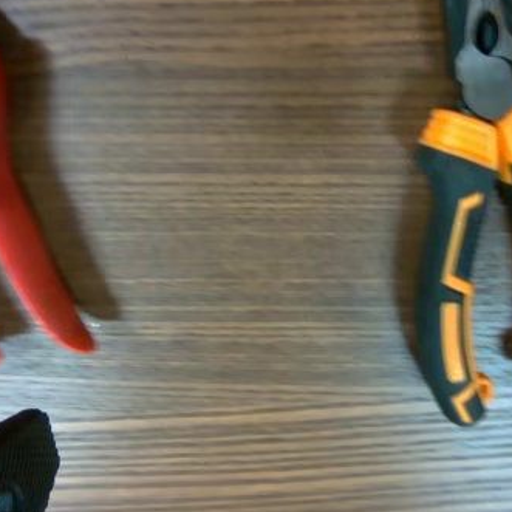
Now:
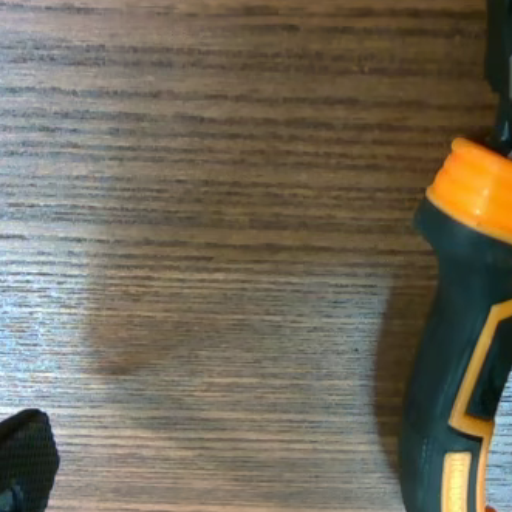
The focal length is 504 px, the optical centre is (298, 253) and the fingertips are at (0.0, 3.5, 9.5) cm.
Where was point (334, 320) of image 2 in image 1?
[368, 234]
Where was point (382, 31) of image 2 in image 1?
[389, 54]
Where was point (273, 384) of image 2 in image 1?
[329, 283]
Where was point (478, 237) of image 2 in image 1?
[448, 156]
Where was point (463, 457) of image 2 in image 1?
[452, 306]
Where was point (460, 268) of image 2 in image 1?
[440, 179]
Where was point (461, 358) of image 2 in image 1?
[446, 236]
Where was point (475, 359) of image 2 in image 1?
[454, 236]
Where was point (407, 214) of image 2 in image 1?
[410, 161]
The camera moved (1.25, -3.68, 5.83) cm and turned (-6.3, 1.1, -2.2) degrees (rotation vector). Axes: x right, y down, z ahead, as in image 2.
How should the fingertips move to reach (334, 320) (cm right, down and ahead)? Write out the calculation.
Match in image 1: (368, 234)
Lens distortion: small
Without the rotation = (368, 234) rotated by (6.3, -1.1, 2.2) degrees = (361, 181)
Disparity in y = 181 - 320 = -139 px
Pixels from centre = 181 - 253 = -72 px
Depth = (focal length × move down - pixels from centre × move ahead) / disparity = (504 × (-3.68) - (-72) × 5.83) / (-139) = (-1854.72 - (-419.76)) / (-139) = -1434.96 / (-139) = 10.3 cm
Right of the camera = (x - centre x) × depth / focal length = (334 - 298) × 10.3 / 504 = 0.7 cm
Down from the camera = (y - centre y) × depth / focal length = (320 - 253) × 10.3 / 504 = 1.4 cm
Offset = (right, down, depth) - fingertips = (0.7, 1.4, 10.3) - (0.0, 3.5, 9.5) = (0.7, -2.1, 0.8) cm
Would closing now pinch that exact spot? no
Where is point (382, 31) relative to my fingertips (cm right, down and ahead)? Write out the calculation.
Match in image 1: (389, 54)
Lens distortion: small
Without the rotation = (389, 54) rotated by (6.3, -1.1, 2.2) degrees = (392, -9)
Disparity in y = -9 - 31 = -40 px
Pixels from centre = -9 - 253 = -262 px
Depth = (focal length × move down - pixels from centre × move ahead) / disparity = (504 × (-3.68) - (-262) × 5.83) / (-40) = (-1854.72 - (-1527.46)) / (-40) = -327.26 / (-40) = 8.2 cm
Right of the camera = (x - centre x) × depth / focal length = (382 - 298) × 8.2 / 504 = 1.4 cm
Down from the camera = (y - centre y) × depth / focal length = (31 - 253) × 8.2 / 504 = -3.6 cm
Offset = (right, down, depth) - fingertips = (1.4, -3.6, 8.2) - (0.0, 3.5, 9.5) = (1.4, -7.1, -1.3) cm
Would closing now pinch that exact spot? no
